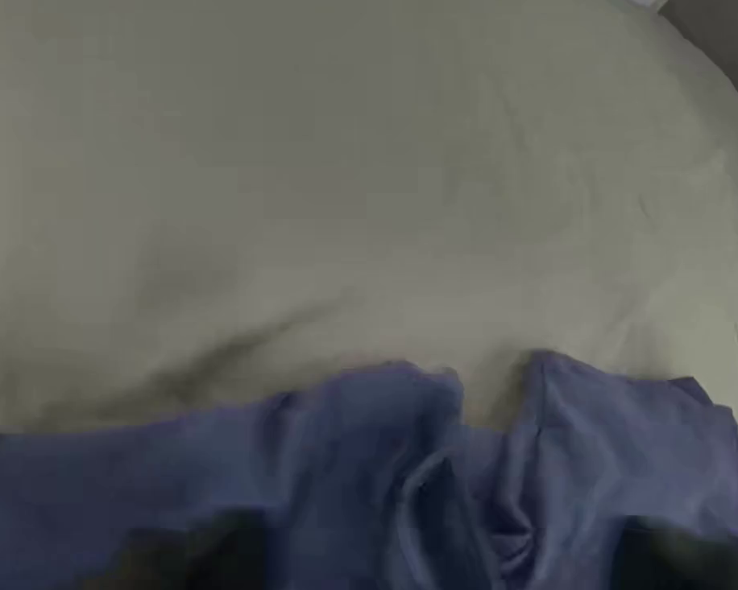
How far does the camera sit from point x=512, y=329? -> Around 24.7cm.
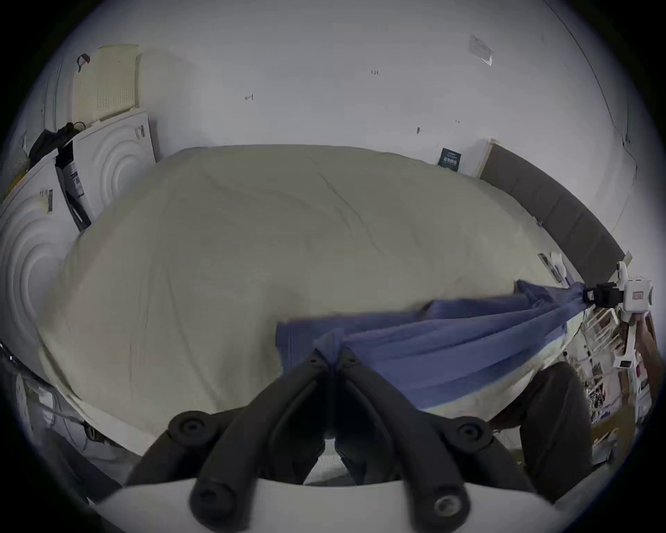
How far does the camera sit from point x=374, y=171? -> Around 63.9cm.
